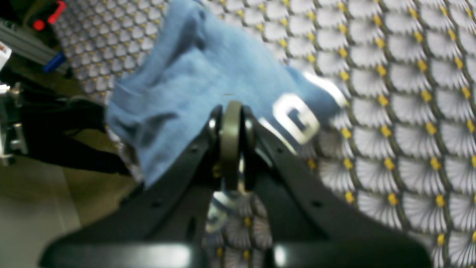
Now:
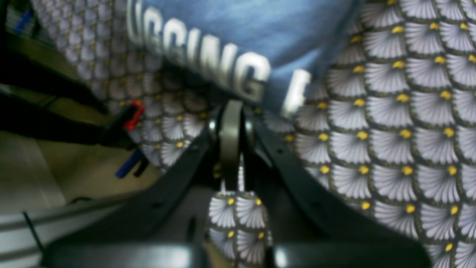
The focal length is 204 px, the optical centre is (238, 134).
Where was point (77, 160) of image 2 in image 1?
[97, 185]
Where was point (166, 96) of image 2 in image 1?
hidden
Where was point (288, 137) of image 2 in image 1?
hidden
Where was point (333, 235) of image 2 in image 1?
on the gripper
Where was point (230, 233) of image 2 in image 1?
out of view
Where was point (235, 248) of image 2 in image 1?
out of view
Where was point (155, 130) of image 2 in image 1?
hidden
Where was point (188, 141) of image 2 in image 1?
hidden
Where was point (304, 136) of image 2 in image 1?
hidden
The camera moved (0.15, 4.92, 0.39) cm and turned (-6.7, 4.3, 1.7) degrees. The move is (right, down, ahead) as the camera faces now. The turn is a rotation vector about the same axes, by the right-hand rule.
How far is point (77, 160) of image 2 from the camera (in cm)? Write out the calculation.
In image 1: (97, 185)
Lens distortion: small
Corrected for the turn = (97, 185) rotated by (6.7, -4.3, -1.7) degrees = (78, 167)
Shift in y = 167 - 160 = 7 px, too small to triangulate
Depth ≈ 132.4 cm
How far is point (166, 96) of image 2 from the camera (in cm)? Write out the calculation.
In image 1: hidden, so can't triangulate
Depth ≈ 22.2 cm
